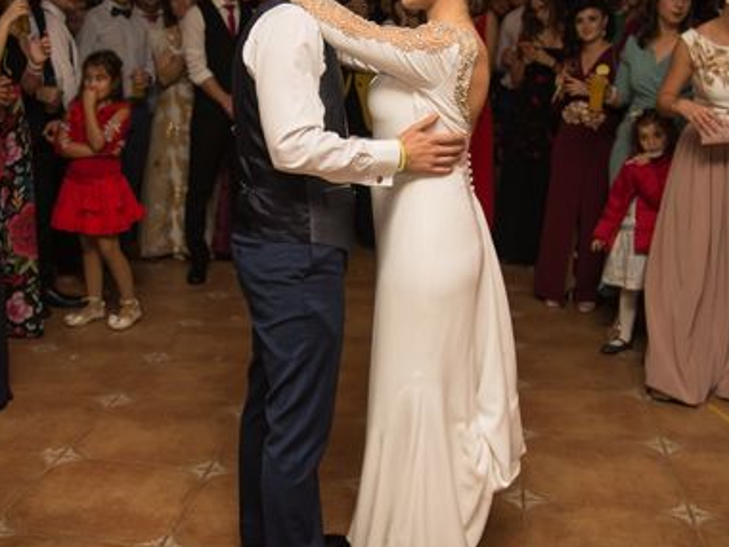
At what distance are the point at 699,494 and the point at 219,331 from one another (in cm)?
226

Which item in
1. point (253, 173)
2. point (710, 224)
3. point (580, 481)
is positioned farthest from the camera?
point (710, 224)

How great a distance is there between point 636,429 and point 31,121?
9.81 ft

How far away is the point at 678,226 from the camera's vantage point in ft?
12.3

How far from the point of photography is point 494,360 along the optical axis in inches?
94.9

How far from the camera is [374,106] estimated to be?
2.22 meters

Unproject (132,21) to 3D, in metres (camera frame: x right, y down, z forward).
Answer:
(-1.30, -1.41, 5.33)

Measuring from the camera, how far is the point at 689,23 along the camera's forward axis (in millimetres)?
4468

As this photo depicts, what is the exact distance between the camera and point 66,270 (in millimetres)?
4981

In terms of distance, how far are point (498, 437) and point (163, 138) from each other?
370 cm

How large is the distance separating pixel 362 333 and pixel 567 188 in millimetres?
1304

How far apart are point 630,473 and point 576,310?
1760mm

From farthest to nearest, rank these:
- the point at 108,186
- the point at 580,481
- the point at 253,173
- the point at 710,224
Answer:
the point at 108,186, the point at 710,224, the point at 580,481, the point at 253,173

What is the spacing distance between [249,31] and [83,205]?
100 inches

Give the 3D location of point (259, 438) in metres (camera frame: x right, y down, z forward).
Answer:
(-0.26, 0.41, 2.39)

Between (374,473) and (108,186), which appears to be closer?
(374,473)

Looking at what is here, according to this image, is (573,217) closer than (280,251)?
No

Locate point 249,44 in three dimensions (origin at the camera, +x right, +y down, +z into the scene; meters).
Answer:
(-0.24, -0.47, 1.95)

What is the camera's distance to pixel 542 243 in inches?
194

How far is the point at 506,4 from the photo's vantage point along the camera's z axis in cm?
702

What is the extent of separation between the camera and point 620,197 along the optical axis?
414 cm

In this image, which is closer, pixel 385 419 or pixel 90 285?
pixel 385 419

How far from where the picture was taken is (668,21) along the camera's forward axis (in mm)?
4138
